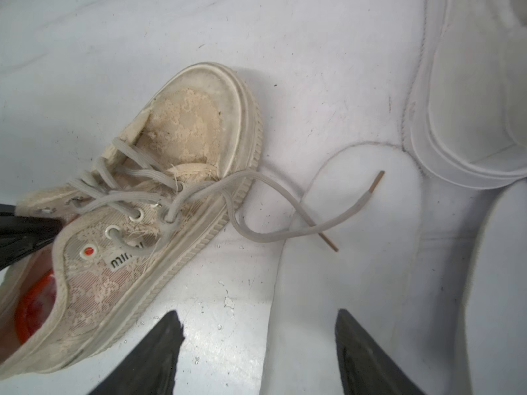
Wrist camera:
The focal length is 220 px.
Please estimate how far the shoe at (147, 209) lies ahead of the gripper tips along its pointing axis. 6.6 centimeters
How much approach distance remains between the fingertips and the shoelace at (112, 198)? 6.0 centimeters
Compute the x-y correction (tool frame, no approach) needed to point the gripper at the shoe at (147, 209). left 7.4 centimeters / up 1.5 centimeters
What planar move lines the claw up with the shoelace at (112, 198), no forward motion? left 9.1 centimeters / up 2.6 centimeters
